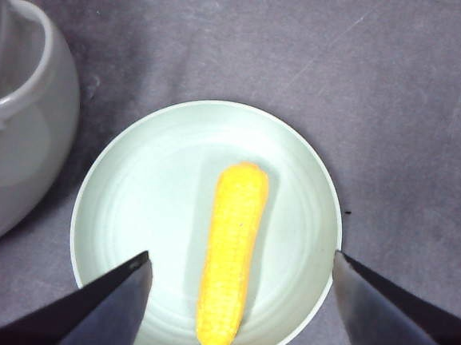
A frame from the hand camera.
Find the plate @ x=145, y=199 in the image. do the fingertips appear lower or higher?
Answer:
The fingertips are lower in the image.
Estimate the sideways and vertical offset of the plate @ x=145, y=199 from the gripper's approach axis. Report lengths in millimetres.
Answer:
Go 80 millimetres left and 41 millimetres down.
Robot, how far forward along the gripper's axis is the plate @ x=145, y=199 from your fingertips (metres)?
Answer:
0.157 metres ahead.
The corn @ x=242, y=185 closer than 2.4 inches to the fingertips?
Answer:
No.
